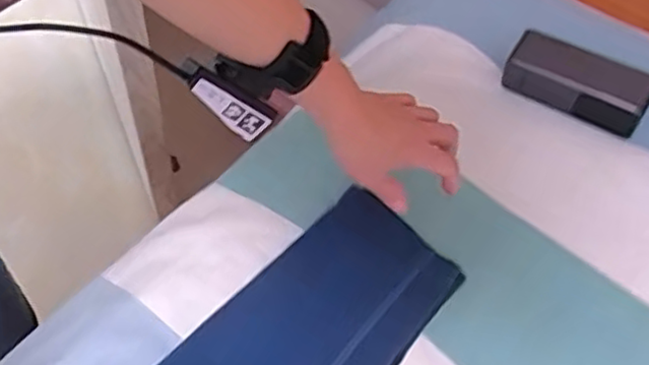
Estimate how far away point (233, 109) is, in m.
0.46
